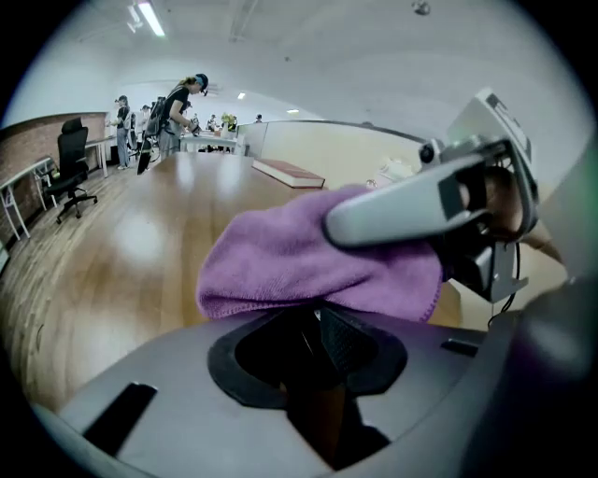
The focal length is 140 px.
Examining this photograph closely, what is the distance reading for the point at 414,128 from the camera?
2912mm

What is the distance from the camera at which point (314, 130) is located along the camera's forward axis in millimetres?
563

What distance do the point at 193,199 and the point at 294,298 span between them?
24.4 cm

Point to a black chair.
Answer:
[74, 169]

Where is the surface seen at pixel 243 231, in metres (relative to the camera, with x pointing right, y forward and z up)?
(-0.036, 0.085, 0.002)

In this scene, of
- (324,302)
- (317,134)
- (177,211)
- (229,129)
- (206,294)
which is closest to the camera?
(206,294)

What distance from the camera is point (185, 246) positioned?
128 millimetres

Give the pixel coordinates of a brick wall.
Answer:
(28, 141)

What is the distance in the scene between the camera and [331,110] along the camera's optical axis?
3.751 meters

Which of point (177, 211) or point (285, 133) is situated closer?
point (177, 211)

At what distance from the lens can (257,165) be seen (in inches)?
19.31

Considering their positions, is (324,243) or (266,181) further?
(266,181)

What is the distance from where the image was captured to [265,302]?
0.087 metres

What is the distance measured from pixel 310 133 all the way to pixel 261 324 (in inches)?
29.82

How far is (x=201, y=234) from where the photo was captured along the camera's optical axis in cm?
15.0

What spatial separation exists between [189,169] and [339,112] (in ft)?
18.191

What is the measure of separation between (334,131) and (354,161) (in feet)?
0.578

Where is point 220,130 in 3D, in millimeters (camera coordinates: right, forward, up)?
(-1094, 1495, 1448)

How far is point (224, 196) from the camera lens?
0.803 ft
